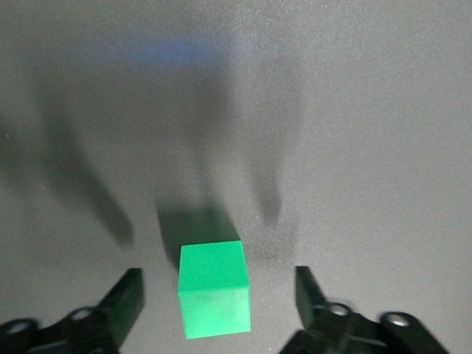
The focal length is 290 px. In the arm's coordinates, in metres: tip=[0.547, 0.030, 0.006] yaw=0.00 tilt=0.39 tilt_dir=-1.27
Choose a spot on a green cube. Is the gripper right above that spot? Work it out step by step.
Green cube: at (214, 288)
Where the gripper would land: (220, 288)
Offset right in the image ~ -0.003 m
Offset up in the image ~ 0.024 m
Image right, in the arm's axes = (cos(yaw), sin(yaw)) = (cos(0.00), sin(0.00)) = (1.000, 0.000)
Image up, in the arm's axes = (-sin(yaw), cos(yaw)) = (0.000, 1.000)
Move = offset right * image right + offset up * image up = -0.003 * (1.000, 0.000) + 0.024 * (0.000, 1.000) = (-0.003, 0.024) m
Goal = tip + move = (0.547, 0.030) + (-0.003, 0.024) = (0.544, 0.054) m
Distance to move = sqrt((-0.003)**2 + 0.024**2) = 0.024 m
Lined up (within 0.02 m)? 0.024 >= 0.02, so no
